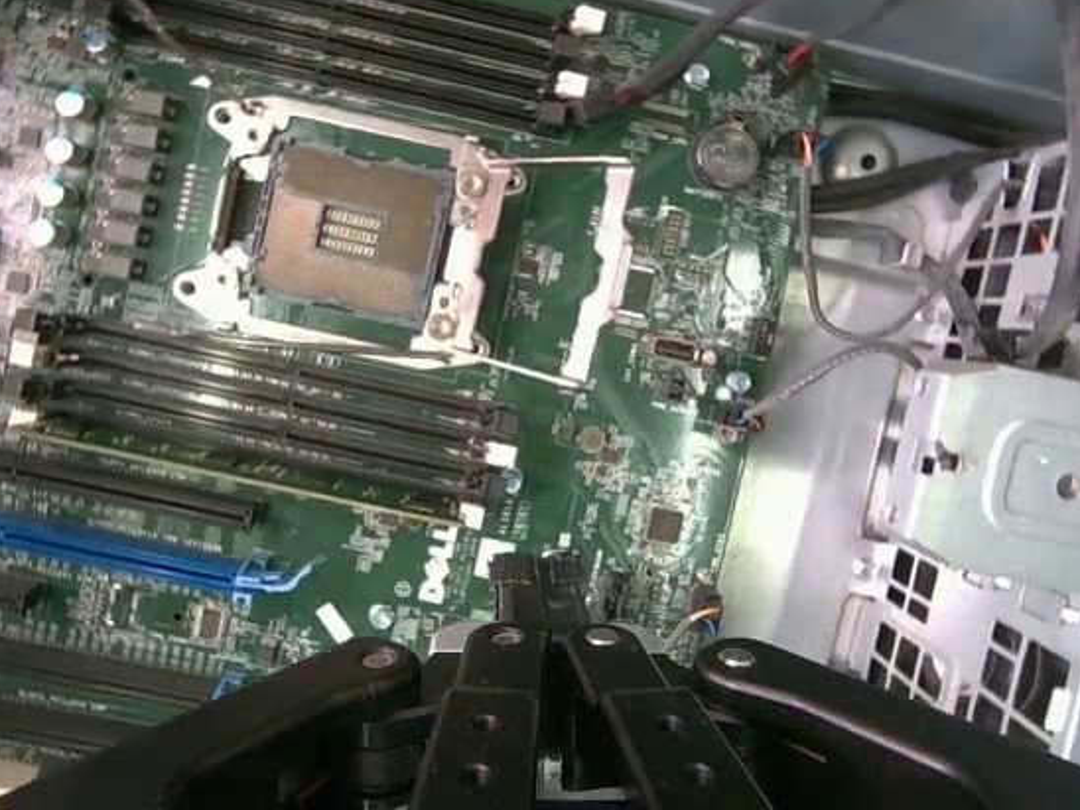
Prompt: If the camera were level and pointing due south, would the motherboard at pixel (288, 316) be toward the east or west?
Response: East.

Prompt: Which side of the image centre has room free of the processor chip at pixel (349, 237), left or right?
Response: Right.

